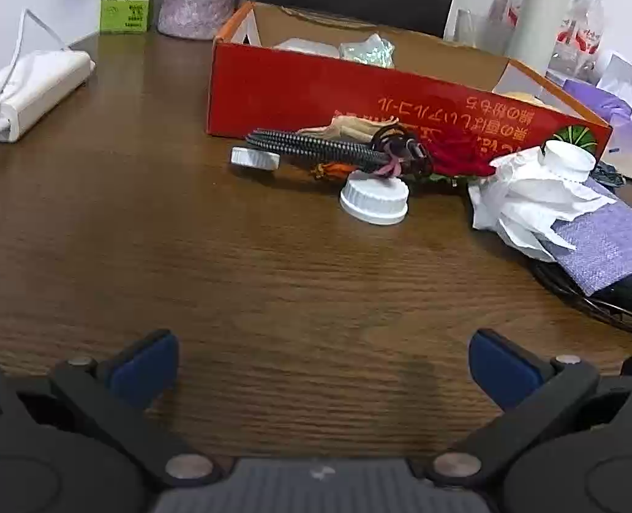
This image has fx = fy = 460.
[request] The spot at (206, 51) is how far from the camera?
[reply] I'd say 51.2 cm.
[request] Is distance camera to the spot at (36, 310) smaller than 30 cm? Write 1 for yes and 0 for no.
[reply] 1
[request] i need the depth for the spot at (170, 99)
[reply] The depth is 36.7 cm.
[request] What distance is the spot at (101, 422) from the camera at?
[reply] Its depth is about 7.1 cm.
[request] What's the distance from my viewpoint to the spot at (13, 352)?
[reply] 14.8 cm from the camera.
